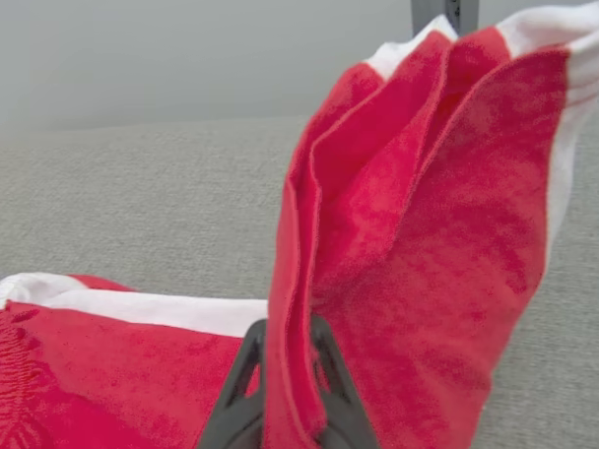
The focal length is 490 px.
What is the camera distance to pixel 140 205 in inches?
11.78

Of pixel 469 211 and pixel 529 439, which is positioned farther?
pixel 529 439

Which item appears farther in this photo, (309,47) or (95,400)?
(309,47)

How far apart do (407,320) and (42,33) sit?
674mm

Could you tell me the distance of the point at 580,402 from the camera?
16.9 cm

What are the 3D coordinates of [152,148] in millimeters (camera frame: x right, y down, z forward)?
(-108, -56, 356)

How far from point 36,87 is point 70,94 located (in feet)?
0.186

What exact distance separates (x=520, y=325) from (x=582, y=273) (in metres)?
0.039

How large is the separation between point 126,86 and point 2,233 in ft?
1.340

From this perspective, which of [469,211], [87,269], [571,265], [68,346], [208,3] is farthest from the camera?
[208,3]

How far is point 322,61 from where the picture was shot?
567mm

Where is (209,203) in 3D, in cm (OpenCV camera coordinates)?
(-5.3, -1.2, 28.7)

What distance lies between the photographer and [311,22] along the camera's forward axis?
53.5 centimetres

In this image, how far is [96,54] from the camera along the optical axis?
2.085ft

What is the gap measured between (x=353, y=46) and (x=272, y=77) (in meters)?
0.107

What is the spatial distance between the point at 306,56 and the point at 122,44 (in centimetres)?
23.8

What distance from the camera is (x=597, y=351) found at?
0.181 m

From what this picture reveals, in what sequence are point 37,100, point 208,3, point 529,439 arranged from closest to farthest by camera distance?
1. point 529,439
2. point 208,3
3. point 37,100

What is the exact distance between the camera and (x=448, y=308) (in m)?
0.135

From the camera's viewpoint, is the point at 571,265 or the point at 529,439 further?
the point at 571,265

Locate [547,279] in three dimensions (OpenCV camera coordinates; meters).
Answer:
(0.104, 0.023, 0.207)

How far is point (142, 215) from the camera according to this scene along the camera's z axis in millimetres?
291

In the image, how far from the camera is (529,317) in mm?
195
